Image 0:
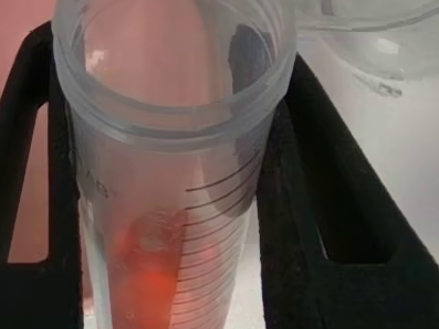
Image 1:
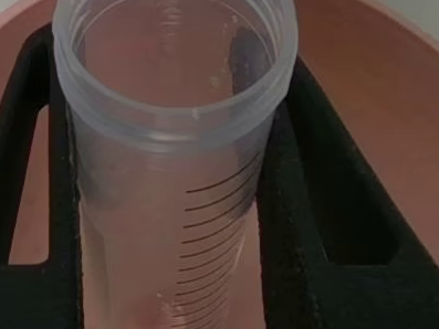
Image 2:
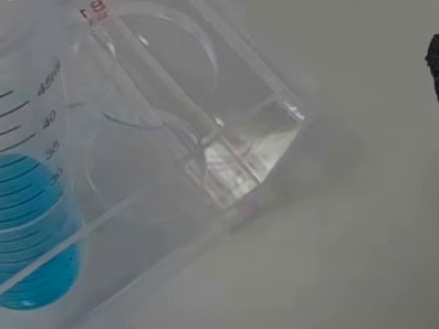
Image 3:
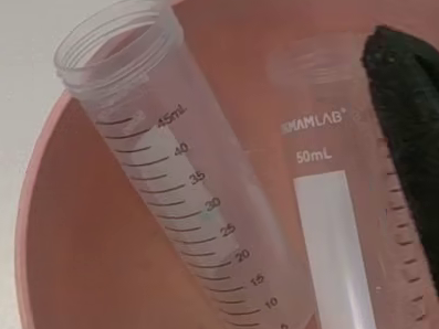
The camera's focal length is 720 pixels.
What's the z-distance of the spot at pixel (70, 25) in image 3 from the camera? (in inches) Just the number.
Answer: 10.7
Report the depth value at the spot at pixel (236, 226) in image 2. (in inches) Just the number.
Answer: 8.8
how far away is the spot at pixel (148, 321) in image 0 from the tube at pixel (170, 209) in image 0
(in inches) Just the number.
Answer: 1.6
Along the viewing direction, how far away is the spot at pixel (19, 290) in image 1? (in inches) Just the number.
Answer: 3.0
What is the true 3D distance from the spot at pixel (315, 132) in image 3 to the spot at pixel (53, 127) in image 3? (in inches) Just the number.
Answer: 2.7
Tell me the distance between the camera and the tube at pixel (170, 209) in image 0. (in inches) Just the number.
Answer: 4.3
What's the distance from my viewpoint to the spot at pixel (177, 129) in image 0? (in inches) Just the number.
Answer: 3.8
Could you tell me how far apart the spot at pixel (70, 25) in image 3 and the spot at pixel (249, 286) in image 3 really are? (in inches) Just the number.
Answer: 5.0
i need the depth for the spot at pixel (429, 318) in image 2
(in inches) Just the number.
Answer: 8.9
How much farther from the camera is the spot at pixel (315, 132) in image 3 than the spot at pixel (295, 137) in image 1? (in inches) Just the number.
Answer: 3.5
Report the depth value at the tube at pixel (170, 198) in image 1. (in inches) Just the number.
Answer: 4.3
